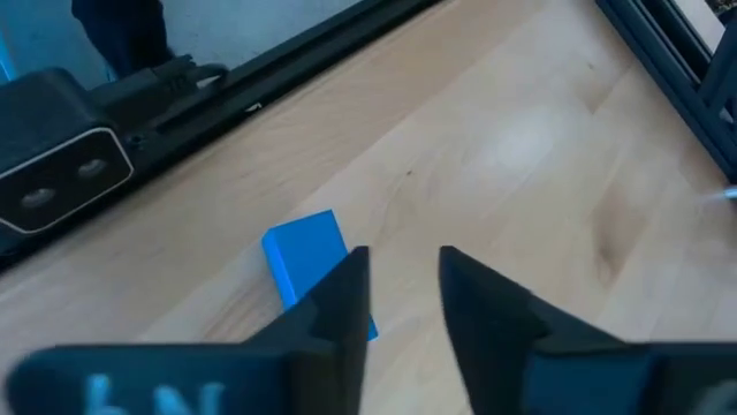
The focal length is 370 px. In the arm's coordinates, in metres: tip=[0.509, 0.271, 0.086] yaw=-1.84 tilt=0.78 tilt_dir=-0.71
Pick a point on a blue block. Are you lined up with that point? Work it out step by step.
Blue block: at (303, 243)
Spot straight below the gripper: (321, 294)
Gap right in the picture ~ -0.017 m
Gap up in the picture ~ 0.018 m
Picture right, in the arm's axes = (cos(yaw), sin(yaw)) = (cos(-1.84), sin(-1.84)) = (-0.266, -0.964)
Picture up, in the arm's axes = (-sin(yaw), cos(yaw)) = (0.964, -0.266)
Move = gap right * picture right + gap up * picture up = -0.017 * (-0.266, -0.964) + 0.018 * (0.964, -0.266) = (0.022, 0.012) m
Goal = tip + move = (0.509, 0.271) + (0.022, 0.012) = (0.531, 0.283) m
Distance to move = sqrt(0.022**2 + 0.012**2) = 0.025 m
Lined up (within 0.02 m)? 0.025 >= 0.02, so no
